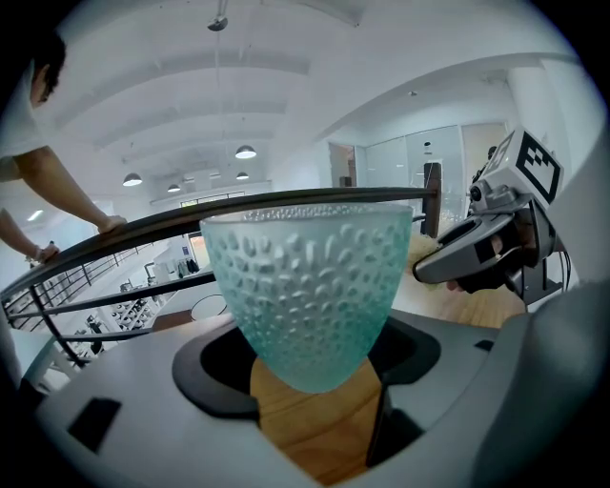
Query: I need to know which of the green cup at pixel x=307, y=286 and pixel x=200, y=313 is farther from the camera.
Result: Pixel x=200, y=313
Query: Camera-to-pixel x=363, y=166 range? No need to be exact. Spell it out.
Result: Three hundred ninety-one centimetres
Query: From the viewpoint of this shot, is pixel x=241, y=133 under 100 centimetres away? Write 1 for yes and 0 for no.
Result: 0
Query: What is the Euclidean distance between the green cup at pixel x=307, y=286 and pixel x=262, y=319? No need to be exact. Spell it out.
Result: Three centimetres
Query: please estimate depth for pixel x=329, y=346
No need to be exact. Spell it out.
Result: Six centimetres
